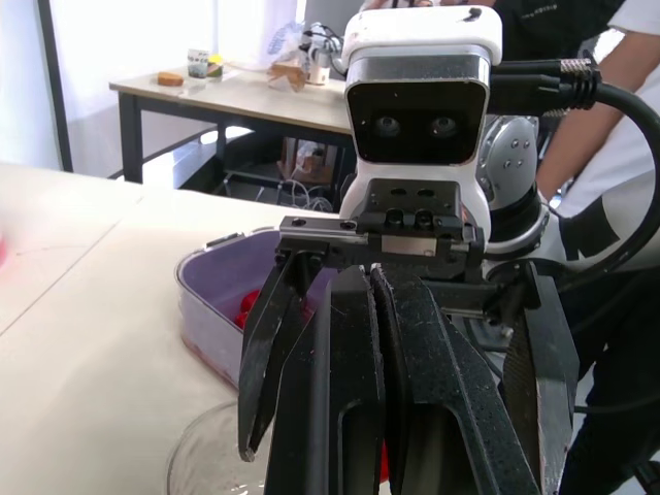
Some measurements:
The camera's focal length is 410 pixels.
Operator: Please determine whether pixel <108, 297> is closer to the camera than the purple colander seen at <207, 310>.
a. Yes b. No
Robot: b
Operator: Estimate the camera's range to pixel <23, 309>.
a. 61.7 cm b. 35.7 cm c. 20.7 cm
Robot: b
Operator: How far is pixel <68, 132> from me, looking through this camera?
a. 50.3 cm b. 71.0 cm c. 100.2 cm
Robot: c
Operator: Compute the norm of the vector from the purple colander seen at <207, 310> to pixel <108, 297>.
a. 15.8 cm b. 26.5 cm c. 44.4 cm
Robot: a
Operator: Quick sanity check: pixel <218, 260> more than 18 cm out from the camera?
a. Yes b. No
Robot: a
